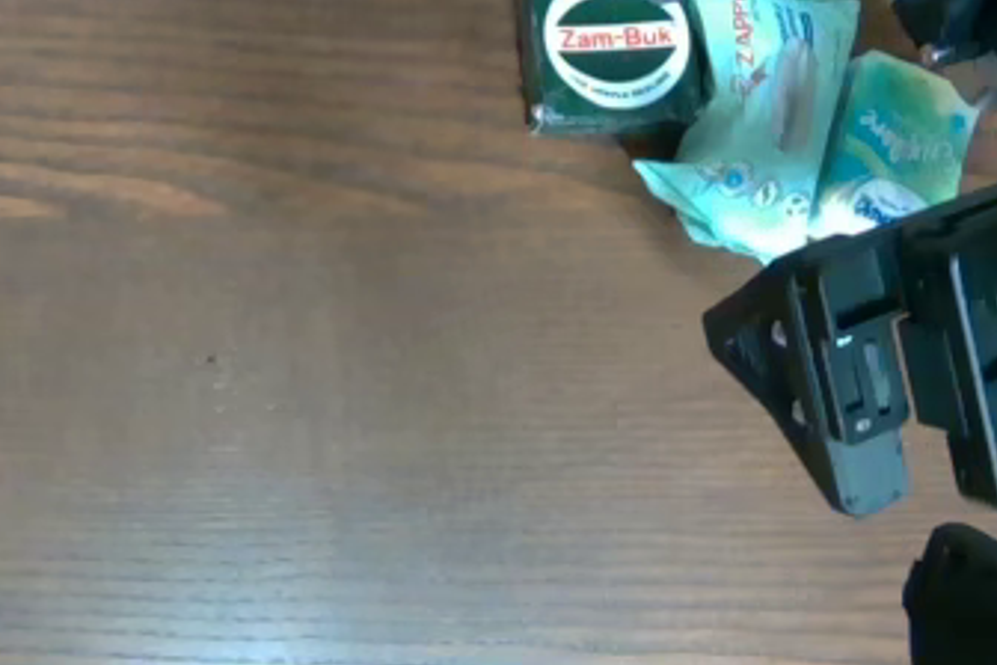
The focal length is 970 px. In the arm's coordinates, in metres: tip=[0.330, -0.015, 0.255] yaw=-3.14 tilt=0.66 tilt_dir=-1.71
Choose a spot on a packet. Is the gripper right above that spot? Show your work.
Packet: pixel (734, 185)
Going straight down, the gripper lands at: (350, 472)
Offset right in the image ≈ 0.133 m
Offset up in the image ≈ 0.103 m
Image right, in the arm's axes = (cos(yaw), sin(yaw)) = (cos(-3.14), sin(-3.14)) = (-1.000, -0.002)
Image up, in the arm's axes = (-sin(yaw), cos(yaw)) = (0.002, -1.000)
Move = offset right * image right + offset up * image up = 0.133 * (-1.000, -0.002) + 0.103 * (0.002, -1.000) = (-0.133, -0.103) m
Target = tip + move = (0.330, -0.015) + (-0.133, -0.103) = (0.197, -0.118) m
Distance to move = sqrt((-0.133)^2 + (-0.103)^2) = 0.168 m
Lined up (within 0.02 m)? 0.168 >= 0.02, so no
